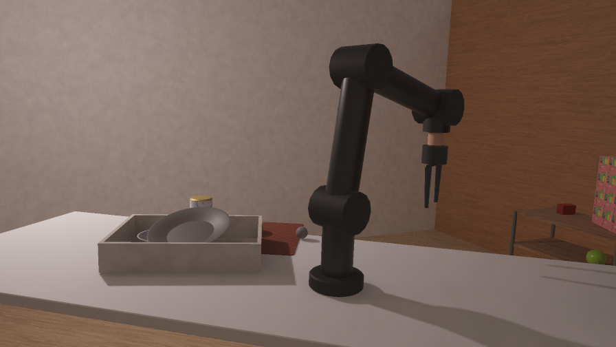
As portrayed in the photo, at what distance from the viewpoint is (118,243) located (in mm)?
1134

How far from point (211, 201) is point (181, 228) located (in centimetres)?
21.5

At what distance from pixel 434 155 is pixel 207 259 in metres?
0.679

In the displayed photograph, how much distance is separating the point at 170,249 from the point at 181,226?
0.200 meters

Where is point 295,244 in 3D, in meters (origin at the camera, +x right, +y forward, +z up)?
(-0.037, 1.420, -0.220)

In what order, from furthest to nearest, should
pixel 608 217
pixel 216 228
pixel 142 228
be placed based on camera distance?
pixel 608 217
pixel 142 228
pixel 216 228

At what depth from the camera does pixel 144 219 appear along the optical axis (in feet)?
4.661

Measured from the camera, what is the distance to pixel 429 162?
1.307 meters

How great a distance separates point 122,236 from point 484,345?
0.970m

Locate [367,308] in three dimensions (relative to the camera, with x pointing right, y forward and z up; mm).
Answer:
(129, 994, -292)

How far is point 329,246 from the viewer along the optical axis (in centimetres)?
106.4

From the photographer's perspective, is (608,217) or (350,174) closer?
(350,174)

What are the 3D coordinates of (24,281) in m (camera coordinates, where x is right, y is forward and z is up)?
(-0.663, 1.075, -0.253)

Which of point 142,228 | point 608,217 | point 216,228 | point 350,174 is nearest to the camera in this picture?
point 350,174

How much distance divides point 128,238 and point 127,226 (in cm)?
4.0

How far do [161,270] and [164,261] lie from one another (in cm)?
2.3

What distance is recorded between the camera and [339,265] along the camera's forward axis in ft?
3.489

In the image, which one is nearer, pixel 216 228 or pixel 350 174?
pixel 350 174

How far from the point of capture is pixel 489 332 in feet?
2.977

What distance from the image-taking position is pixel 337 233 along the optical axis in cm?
105.3

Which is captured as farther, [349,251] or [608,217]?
[608,217]

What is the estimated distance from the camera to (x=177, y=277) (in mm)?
1135

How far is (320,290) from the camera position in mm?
1057
